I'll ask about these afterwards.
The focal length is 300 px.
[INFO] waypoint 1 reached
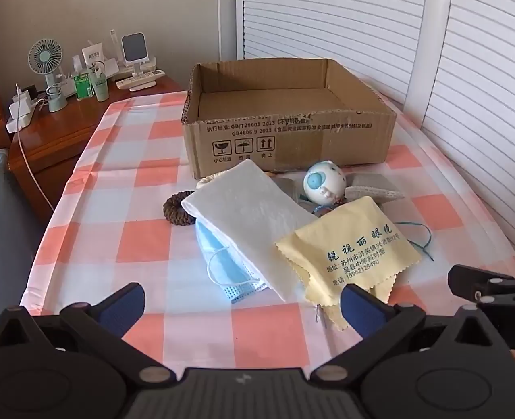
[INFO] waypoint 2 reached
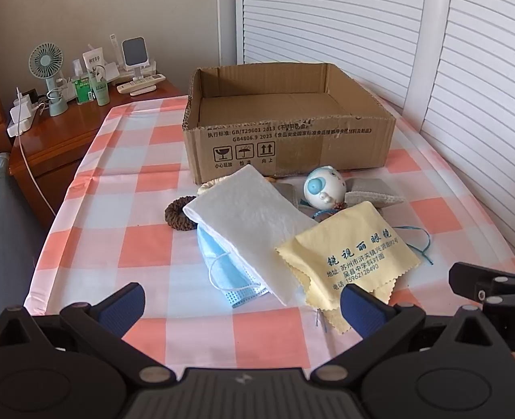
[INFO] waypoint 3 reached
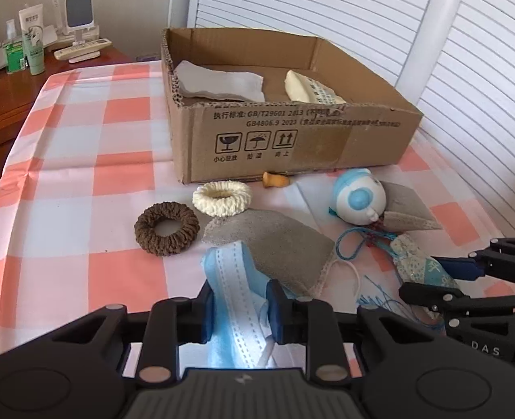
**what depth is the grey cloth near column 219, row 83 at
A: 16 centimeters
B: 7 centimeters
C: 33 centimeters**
C

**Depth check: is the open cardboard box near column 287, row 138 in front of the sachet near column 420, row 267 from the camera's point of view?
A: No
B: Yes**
A

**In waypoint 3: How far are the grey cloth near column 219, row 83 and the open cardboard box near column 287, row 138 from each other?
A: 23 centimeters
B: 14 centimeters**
B

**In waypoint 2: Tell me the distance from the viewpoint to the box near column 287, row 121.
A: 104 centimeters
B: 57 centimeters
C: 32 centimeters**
C

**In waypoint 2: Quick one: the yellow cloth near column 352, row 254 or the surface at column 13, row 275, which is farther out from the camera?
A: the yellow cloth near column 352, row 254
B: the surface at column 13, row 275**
B

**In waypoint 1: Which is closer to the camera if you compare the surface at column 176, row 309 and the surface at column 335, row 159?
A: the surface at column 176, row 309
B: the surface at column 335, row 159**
A

